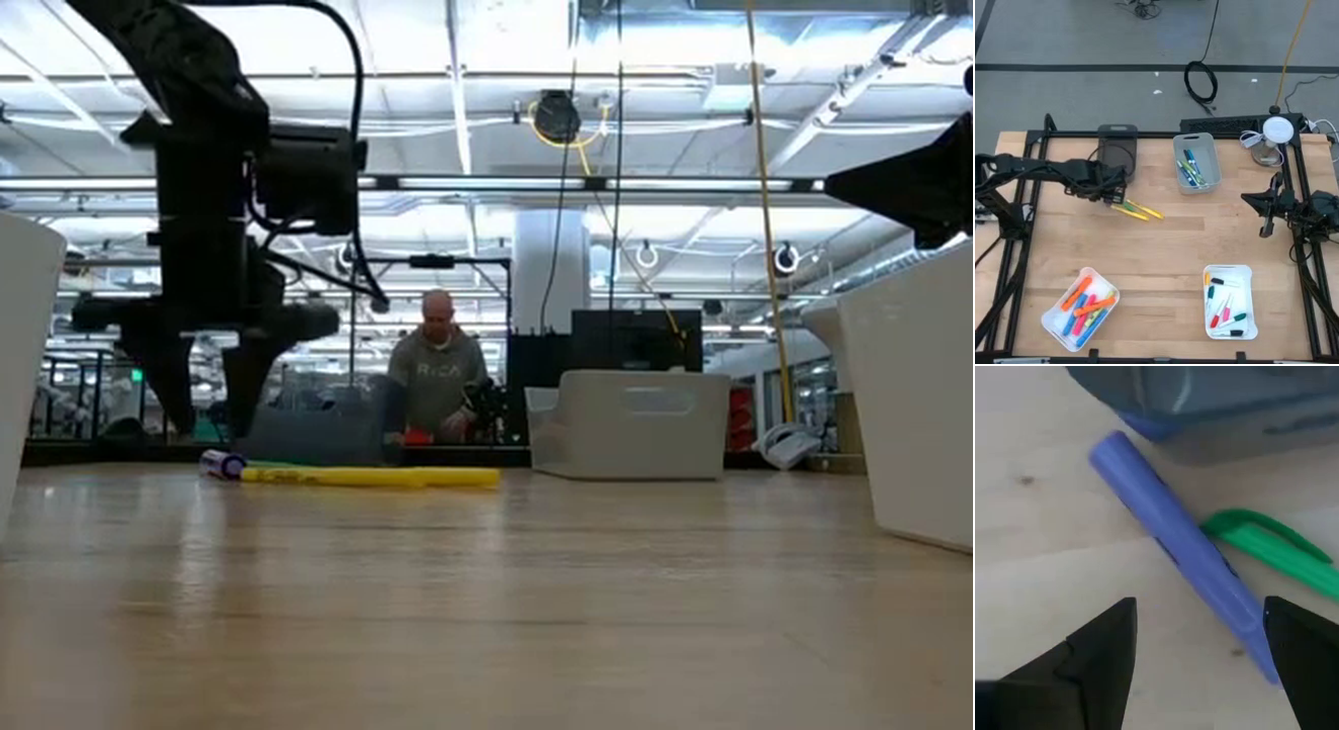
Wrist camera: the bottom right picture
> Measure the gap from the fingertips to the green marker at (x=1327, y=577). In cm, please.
Roughly 6.5 cm.
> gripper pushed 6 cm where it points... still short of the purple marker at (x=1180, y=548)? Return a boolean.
false
